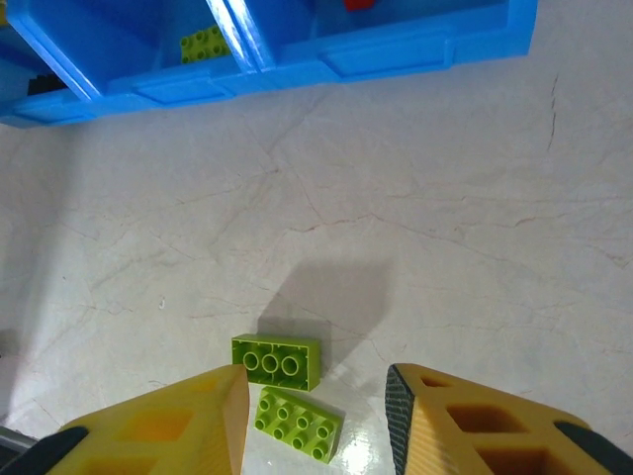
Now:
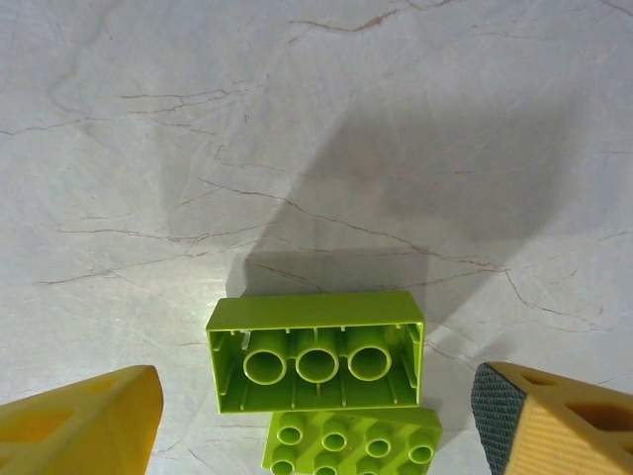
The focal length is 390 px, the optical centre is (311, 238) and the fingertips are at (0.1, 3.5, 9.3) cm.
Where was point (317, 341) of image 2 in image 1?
[272, 352]
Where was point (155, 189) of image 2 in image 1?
[233, 284]
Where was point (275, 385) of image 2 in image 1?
[254, 371]
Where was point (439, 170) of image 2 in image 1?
[337, 287]
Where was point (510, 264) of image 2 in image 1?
[372, 336]
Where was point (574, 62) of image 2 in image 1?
[389, 246]
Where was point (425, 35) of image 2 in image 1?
[329, 234]
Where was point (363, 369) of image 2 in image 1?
[288, 369]
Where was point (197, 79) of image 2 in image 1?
[252, 245]
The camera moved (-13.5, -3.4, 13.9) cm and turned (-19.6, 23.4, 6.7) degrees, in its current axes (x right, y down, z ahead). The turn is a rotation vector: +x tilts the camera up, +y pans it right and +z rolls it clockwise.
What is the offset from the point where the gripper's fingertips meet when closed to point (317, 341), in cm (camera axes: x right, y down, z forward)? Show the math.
In image 1: (272, 352)
Lens distortion: small
Without the rotation = (272, 352) rotated by (19.6, -23.4, -6.7) degrees = (106, 234)
Disparity in x = 106 − 317 = -211 px
Pixels from centre = 106 − 311 = -205 px
Depth = (focal length × move right − pixels from centre × move ahead) ÷ disparity = (390 × (-13.5) − (-205) × 13.9) ÷ (-211) = (-5265 − (-2849.5)) ÷ (-211) = -2415.5 ÷ (-211) = 11.4 cm
Right of the camera = (x − centre x) × depth ÷ focal length = (317 − 311) × 11.4 ÷ 390 = 0.2 cm
Down from the camera = (y − centre y) × depth ÷ focal length = (341 − 238) × 11.4 ÷ 390 = 3.0 cm
From the fingertips = (right, down, depth) − fingertips = (0.2, 3.0, 11.4) − (0.1, 3.5, 9.3) = (0.1, -0.5, 2.1) cm
Between the fingers? no
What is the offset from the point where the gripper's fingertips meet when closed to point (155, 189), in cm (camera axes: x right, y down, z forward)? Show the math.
In image 1: (233, 284)
Lens distortion: small
Without the rotation = (233, 284) rotated by (19.6, -23.4, -6.7) degrees = (36, 165)
Disparity in x = 36 − 155 = -119 px
Pixels from centre = 36 − 311 = -275 px
Depth = (focal length × move right − pixels from centre × move ahead) ÷ disparity = (390 × (-13.5) − (-275) × 13.9) ÷ (-119) = (-5265 − (-3822.5)) ÷ (-119) = -1442.5 ÷ (-119) = 12.1 cm
Right of the camera = (x − centre x) × depth ÷ focal length = (155 − 311) × 12.1 ÷ 390 = -4.8 cm
Down from the camera = (y − centre y) × depth ÷ focal length = (189 − 238) × 12.1 ÷ 390 = -1.5 cm
From the fingertips = (right, down, depth) − fingertips = (-4.8, -1.5, 12.1) − (0.1, 3.5, 9.3) = (-4.9, -5.0, 2.8) cm
Between the fingers? no
